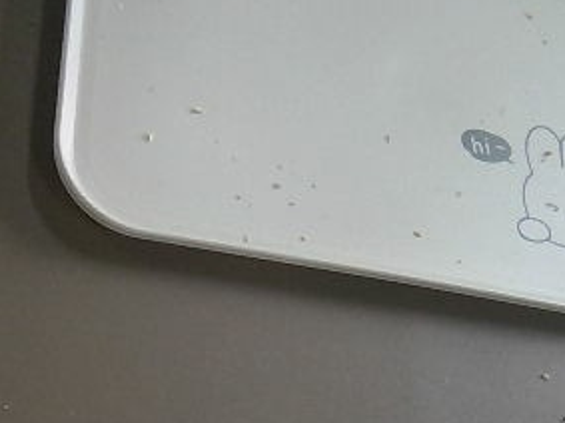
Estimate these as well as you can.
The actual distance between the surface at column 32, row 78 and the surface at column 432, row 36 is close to twenty centimetres.
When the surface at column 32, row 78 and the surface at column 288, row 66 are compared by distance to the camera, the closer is the surface at column 32, row 78.
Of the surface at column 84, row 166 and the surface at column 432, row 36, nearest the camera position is the surface at column 84, row 166.
